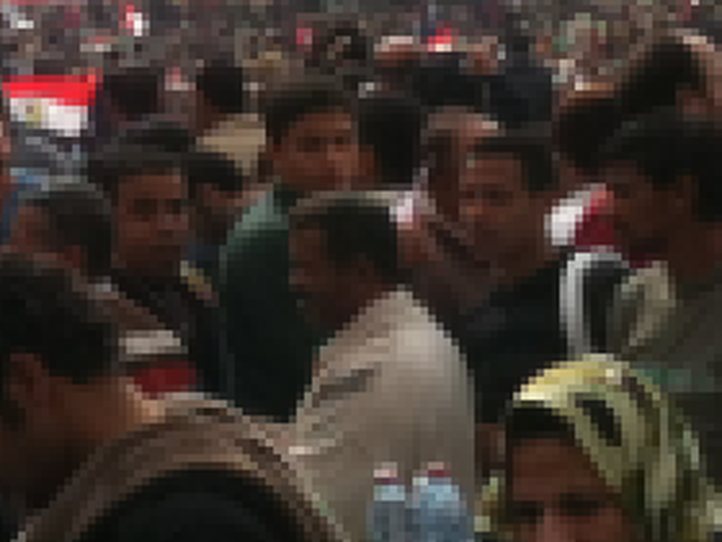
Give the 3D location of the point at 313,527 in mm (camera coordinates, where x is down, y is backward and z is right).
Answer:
(295, -3976, -56)

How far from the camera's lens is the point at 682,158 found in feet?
21.3

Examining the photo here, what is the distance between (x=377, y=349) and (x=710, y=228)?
0.83 metres

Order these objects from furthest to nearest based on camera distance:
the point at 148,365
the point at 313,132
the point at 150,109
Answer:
the point at 150,109
the point at 313,132
the point at 148,365

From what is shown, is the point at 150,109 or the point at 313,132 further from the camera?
the point at 150,109

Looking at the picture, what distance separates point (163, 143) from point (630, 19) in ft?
90.3

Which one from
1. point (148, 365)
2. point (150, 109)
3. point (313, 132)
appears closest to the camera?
point (148, 365)

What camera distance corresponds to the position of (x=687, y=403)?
6.47 metres

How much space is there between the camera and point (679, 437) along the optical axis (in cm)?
411

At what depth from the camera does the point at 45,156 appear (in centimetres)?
1124

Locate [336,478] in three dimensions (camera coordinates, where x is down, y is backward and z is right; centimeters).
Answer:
(36, -594, -4)

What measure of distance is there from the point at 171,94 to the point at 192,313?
1081 cm

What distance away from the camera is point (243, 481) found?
392 centimetres

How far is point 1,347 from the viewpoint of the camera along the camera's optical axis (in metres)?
4.14

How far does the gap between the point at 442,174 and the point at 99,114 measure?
538cm

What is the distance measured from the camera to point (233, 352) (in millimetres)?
7971

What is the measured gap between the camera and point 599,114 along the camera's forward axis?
29.8 ft

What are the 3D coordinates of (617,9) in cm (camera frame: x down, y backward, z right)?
(-336, -4468, 325)

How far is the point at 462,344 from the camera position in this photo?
727 centimetres

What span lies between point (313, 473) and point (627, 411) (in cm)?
199

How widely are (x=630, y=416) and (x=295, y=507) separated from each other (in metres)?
0.40
